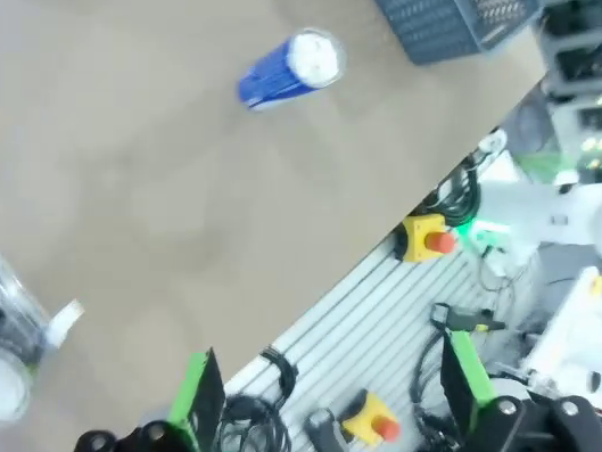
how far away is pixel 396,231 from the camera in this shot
approximately 717 mm
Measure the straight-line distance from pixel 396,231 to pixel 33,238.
approximately 568 mm
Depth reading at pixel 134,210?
approximately 393 mm
